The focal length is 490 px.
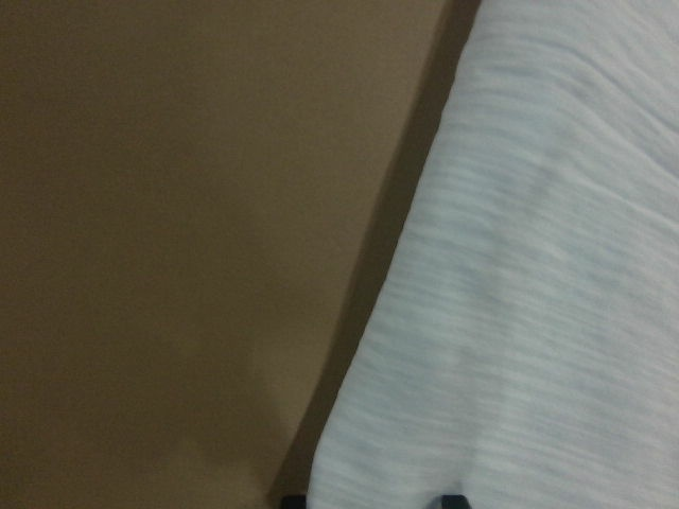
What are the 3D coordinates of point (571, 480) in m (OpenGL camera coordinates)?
(0.074, -0.072, -0.157)

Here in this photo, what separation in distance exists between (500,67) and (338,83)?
0.049 meters

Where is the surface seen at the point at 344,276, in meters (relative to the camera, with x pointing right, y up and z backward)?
(0.001, -0.006, -0.149)

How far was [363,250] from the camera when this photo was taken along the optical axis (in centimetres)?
15.0

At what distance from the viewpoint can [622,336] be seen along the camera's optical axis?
0.525 feet

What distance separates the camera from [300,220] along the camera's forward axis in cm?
14.6

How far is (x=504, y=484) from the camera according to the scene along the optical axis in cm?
15.2

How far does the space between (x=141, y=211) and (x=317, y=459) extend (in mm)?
87

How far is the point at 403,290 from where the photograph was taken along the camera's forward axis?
0.476 feet

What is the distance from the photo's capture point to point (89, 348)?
5.36 inches

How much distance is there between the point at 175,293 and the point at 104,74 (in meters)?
0.063

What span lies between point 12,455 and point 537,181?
0.550ft

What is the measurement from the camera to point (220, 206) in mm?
142

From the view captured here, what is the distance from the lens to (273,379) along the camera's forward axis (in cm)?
14.6

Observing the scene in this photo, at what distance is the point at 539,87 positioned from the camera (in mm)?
149

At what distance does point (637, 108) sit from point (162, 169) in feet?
0.484

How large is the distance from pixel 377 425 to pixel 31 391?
0.096 meters

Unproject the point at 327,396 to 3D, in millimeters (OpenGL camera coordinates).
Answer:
(-4, -42, -148)
